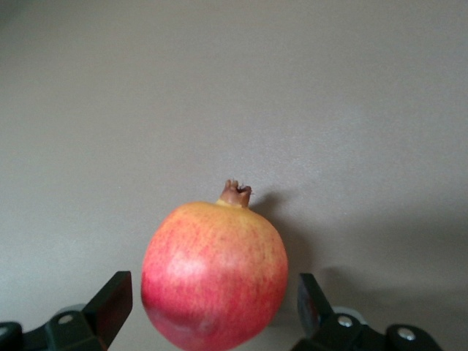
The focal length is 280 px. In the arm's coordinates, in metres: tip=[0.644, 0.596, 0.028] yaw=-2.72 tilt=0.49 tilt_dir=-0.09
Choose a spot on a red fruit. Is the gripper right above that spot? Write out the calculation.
Red fruit: at (215, 274)
Going straight down, the gripper lands at: (217, 279)
Error right in the picture ≈ 0.020 m
Error up in the picture ≈ 0.013 m
Picture right, in the arm's axes = (cos(yaw), sin(yaw)) = (cos(-2.72), sin(-2.72)) = (-0.912, -0.409)
Picture up, in the arm's axes = (-sin(yaw), cos(yaw)) = (0.409, -0.912)
Move = error right × picture right + error up × picture up = 0.020 × (-0.912, -0.409) + 0.013 × (0.409, -0.912) = (-0.013, -0.020) m
Goal = tip + move = (0.644, 0.596) + (-0.013, -0.020) = (0.631, 0.576) m
Length of the move = √((-0.013)² + (-0.020)²) = 0.024 m
Lined up (within 0.02 m)? 0.024 ≥ 0.02, so no
